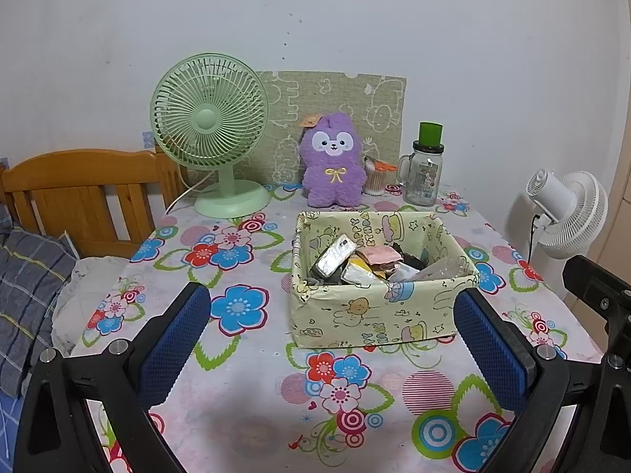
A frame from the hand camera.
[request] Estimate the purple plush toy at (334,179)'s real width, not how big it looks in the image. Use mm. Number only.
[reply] 118
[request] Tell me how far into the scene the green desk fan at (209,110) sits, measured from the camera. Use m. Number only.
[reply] 0.438
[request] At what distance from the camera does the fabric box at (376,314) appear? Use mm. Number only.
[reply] 272
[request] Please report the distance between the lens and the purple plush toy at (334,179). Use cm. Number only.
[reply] 61.2
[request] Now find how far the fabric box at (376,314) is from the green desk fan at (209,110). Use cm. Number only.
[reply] 39.4
